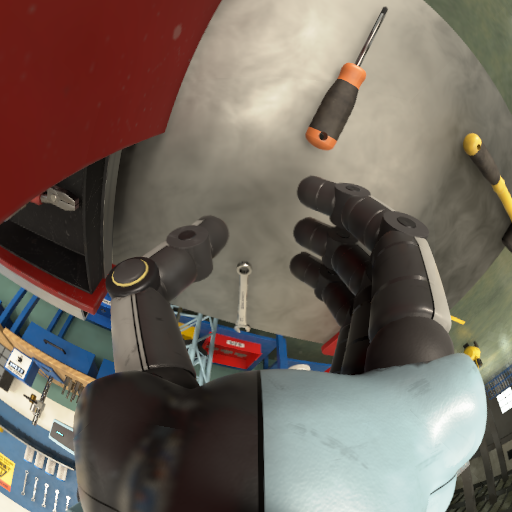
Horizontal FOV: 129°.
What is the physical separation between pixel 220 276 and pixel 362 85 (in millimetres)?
318

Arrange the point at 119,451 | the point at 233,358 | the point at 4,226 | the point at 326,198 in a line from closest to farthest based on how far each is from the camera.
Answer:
the point at 119,451
the point at 326,198
the point at 4,226
the point at 233,358

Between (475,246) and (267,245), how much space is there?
16.40 inches

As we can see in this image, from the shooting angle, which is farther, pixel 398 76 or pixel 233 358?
pixel 233 358

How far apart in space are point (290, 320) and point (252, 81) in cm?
37.6

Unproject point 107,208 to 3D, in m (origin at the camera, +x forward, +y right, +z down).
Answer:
(0.211, -0.164, -0.052)

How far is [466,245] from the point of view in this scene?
11.81 inches

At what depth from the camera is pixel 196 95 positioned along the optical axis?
19.2 cm

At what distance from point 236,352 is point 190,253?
5.858 ft

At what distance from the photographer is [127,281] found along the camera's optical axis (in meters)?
0.09

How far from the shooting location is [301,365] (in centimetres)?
187.4

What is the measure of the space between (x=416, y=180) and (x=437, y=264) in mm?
188

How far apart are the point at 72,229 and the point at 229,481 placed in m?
0.35

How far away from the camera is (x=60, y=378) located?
0.86 meters

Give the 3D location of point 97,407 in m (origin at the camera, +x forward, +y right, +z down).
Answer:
(0.031, -0.032, 0.030)

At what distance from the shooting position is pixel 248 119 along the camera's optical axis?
8.26 inches

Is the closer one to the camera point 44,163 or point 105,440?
point 105,440

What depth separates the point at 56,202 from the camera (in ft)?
0.68

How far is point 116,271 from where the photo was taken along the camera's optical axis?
0.10m

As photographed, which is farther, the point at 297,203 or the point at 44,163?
the point at 297,203

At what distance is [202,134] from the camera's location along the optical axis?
219 mm

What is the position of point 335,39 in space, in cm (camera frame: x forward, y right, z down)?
(14.9, 8.2, -22.3)

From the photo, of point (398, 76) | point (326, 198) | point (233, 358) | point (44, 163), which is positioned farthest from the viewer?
point (233, 358)
